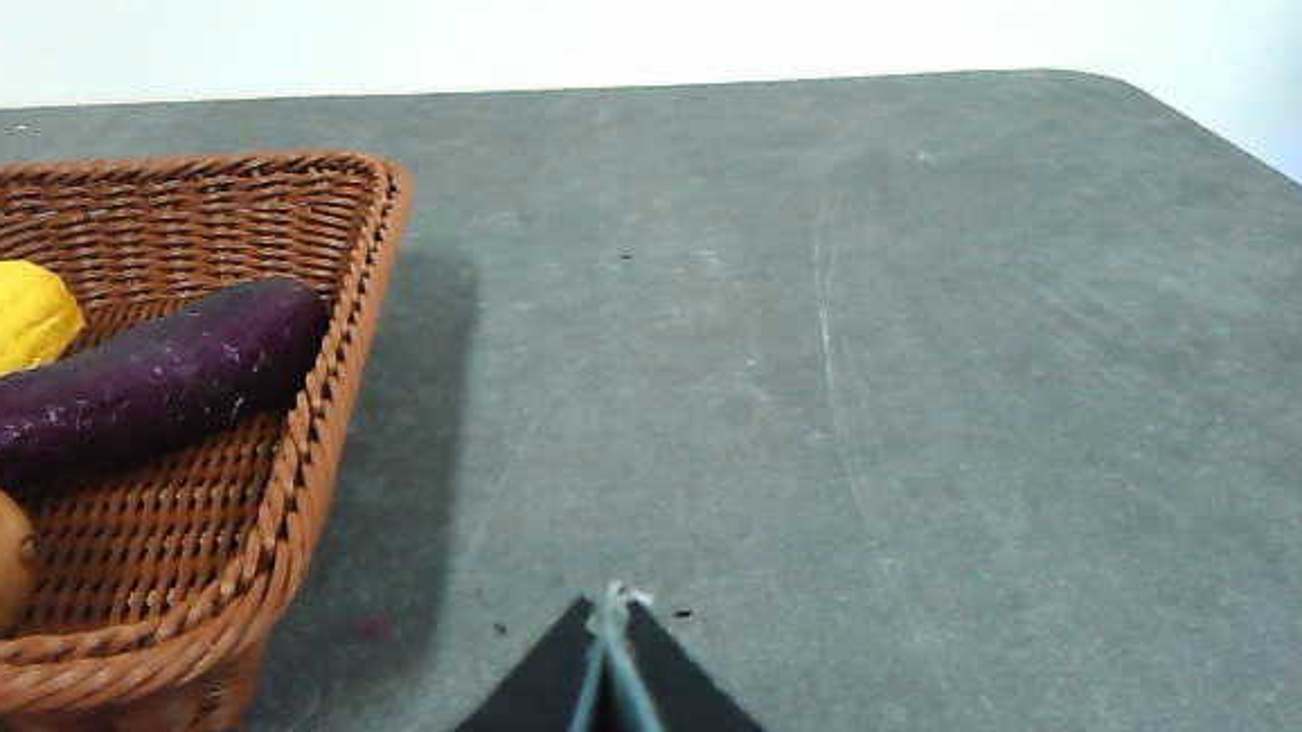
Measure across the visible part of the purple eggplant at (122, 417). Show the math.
Actual size ≈ 3.8 cm
Edges: (95, 346), (139, 459)
Size in the image = √((139 - 95)² + (459 - 346)²) = 121 px
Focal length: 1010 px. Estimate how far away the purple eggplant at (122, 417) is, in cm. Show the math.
Depth = focal length × actual size / size in the image = 1010 × 3.8 / 121 = 31.7 cm
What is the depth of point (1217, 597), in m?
0.300
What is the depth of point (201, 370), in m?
0.323
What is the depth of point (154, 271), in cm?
42.5
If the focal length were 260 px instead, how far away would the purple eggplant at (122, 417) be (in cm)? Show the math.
Depth = focal length × actual size / size in the image = 260 × 3.8 / 121 = 8.2 cm
